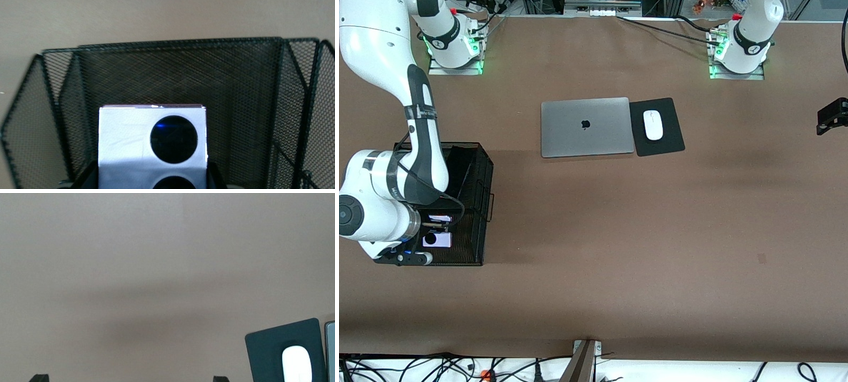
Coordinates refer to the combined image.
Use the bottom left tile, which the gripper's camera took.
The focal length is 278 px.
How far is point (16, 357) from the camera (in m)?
0.621
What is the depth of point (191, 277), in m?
0.579
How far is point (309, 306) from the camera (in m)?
0.586
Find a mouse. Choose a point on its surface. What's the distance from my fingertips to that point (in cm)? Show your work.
Where the fingertips would meet: pixel (132, 381), depth: about 16.4 cm
Mouse: pixel (297, 369), depth: about 60.0 cm
Forward = object depth - fingertip depth = 60.0 - 16.4 = 43.6 cm
Right of the fingertips: about 33.4 cm
Down from the fingertips: about 13.9 cm
Straight-line distance = sqrt(forward^2 + right^2 + down^2) = sqrt(43.6^2 + 33.4^2 + 13.9^2) = 56.7 cm
